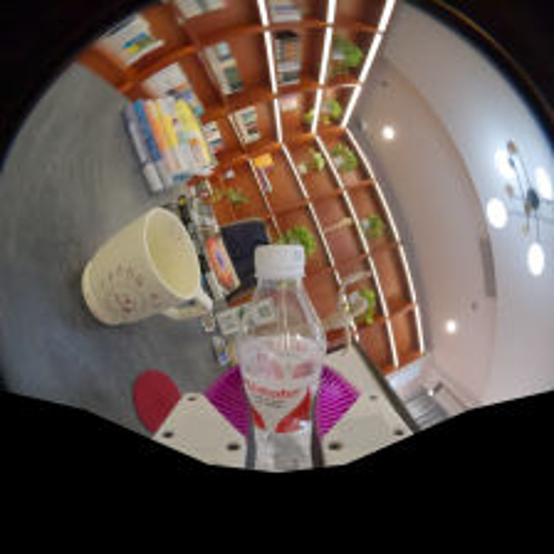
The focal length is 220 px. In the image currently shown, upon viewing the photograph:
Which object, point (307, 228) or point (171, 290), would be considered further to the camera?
point (307, 228)

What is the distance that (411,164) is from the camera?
5.276 ft

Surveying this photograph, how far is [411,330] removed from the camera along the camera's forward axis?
2.466 meters

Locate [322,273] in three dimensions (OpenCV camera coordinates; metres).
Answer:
(0.515, -0.034, 2.443)

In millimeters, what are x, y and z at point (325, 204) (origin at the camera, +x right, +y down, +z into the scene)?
(552, -839, 2384)

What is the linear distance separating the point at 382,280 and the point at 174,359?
260.0 cm

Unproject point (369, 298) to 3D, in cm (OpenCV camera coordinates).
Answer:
(101.2, 24.0, 222.8)

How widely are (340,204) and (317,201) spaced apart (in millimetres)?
269

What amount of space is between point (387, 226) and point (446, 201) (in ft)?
3.220

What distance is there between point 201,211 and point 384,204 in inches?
91.74

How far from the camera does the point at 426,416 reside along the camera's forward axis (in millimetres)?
1862

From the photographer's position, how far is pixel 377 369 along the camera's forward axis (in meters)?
0.951

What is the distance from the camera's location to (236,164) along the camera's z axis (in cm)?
235.4

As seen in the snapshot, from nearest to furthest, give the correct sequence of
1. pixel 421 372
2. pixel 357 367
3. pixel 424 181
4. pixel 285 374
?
pixel 285 374 < pixel 357 367 < pixel 424 181 < pixel 421 372

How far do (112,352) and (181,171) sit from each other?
368mm

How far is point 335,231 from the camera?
2404 millimetres

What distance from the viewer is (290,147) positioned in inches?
90.69

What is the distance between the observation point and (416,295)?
2288 mm

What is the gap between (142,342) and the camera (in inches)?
8.54

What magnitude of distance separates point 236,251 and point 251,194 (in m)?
1.670

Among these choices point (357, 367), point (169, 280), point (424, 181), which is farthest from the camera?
point (424, 181)

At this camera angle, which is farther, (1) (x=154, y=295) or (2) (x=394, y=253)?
(2) (x=394, y=253)

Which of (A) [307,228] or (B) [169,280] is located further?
(A) [307,228]
